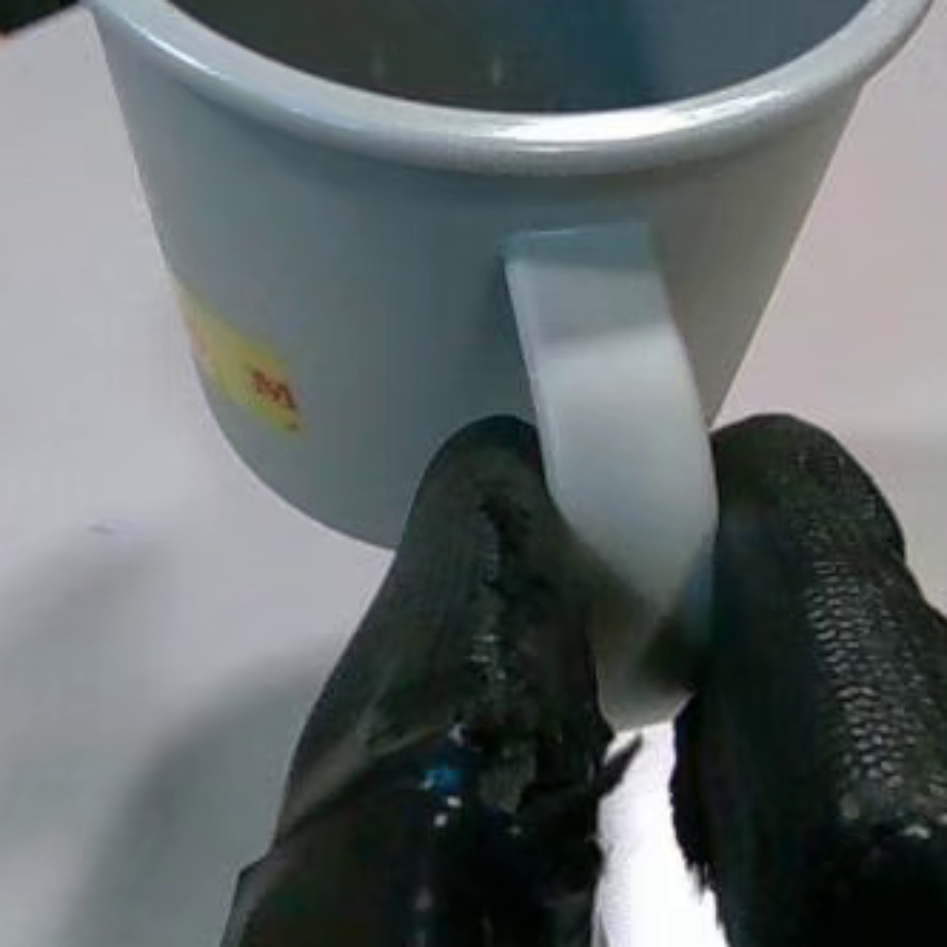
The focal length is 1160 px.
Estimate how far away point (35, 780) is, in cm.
18.2
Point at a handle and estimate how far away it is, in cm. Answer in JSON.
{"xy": [626, 437], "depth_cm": 7.9}
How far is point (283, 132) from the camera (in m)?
0.08
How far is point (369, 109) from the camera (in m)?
0.08
